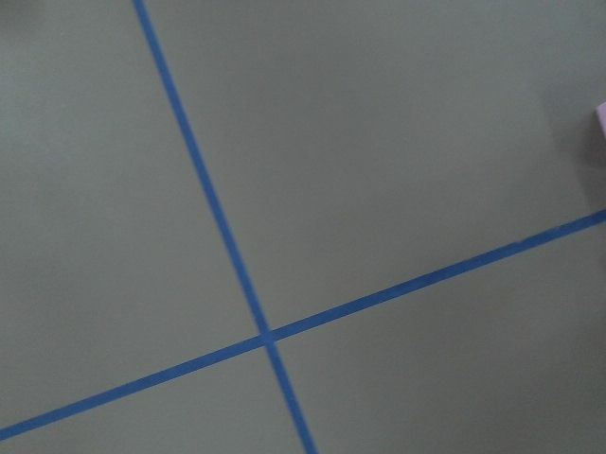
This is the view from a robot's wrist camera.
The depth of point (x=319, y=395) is 15.0 in.
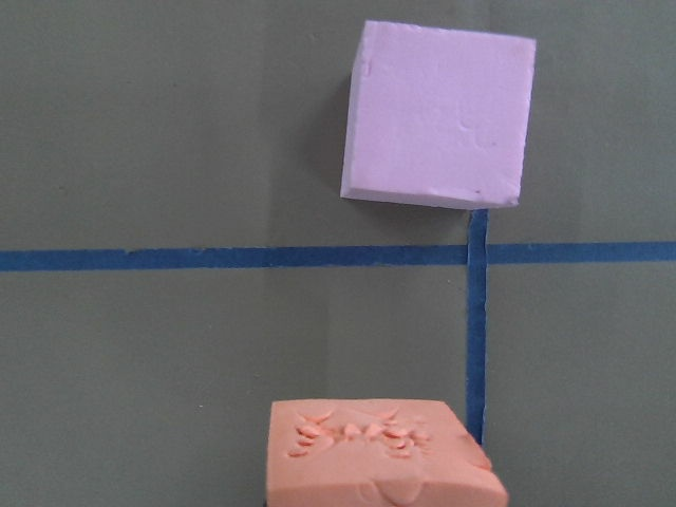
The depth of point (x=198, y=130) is 8.7 in.
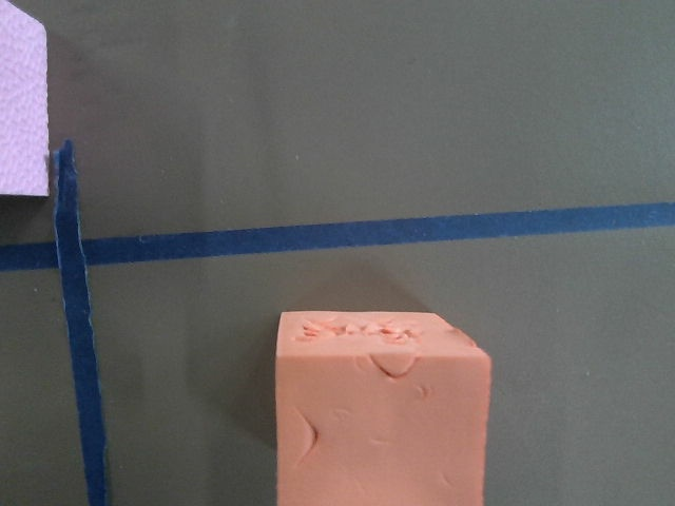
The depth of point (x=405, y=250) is 7.7 in.
